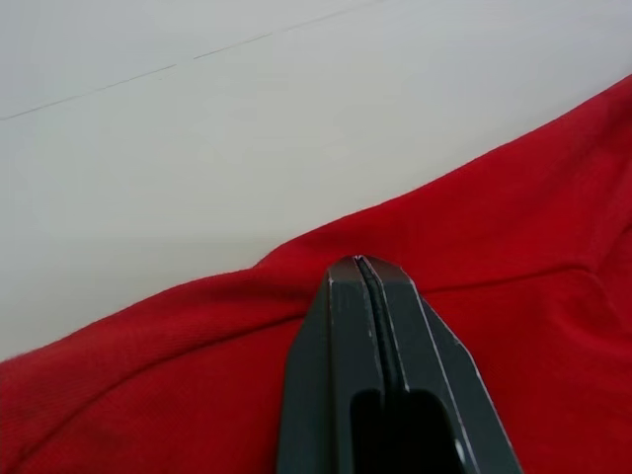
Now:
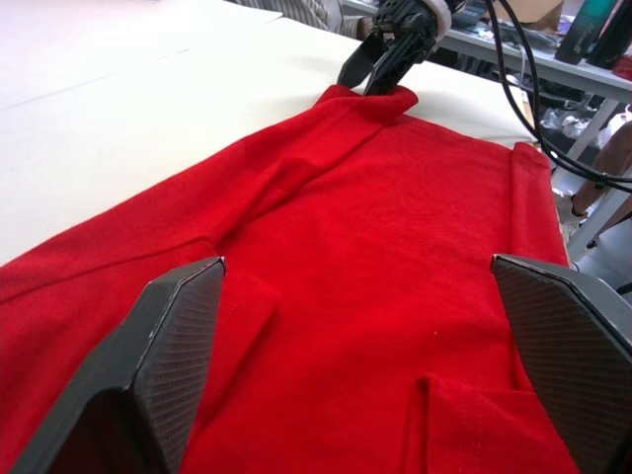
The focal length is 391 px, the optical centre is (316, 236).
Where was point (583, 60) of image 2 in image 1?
out of view
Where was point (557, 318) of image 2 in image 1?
on the gripper
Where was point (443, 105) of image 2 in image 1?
out of view
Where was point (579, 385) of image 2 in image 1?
on the gripper
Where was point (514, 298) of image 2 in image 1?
on the gripper
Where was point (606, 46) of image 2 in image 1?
out of view
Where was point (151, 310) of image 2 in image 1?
on the gripper
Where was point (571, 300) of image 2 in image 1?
on the gripper
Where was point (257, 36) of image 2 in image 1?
out of view
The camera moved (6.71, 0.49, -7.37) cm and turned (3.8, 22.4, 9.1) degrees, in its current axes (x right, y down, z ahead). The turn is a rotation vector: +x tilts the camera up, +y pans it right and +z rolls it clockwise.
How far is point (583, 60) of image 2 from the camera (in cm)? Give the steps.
Match in image 1: out of view, so can't triangulate
Depth by eye ≈ 88.3 cm
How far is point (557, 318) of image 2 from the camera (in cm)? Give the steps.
Match in image 1: it moves with the camera, so can't triangulate
Depth by eye ≈ 7.3 cm
